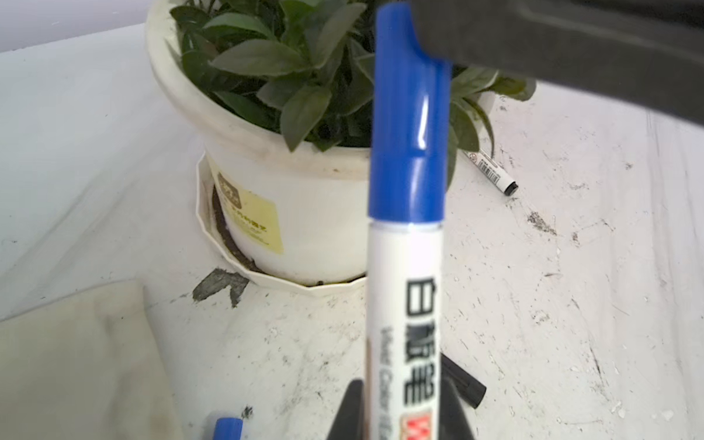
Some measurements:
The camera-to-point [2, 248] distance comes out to 0.264 m.
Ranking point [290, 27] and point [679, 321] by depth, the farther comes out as point [679, 321].
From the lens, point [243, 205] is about 0.211 m away.
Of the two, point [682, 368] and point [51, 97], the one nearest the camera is point [682, 368].
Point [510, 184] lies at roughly 0.332 m from the camera.
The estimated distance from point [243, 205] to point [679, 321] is 0.336 m.
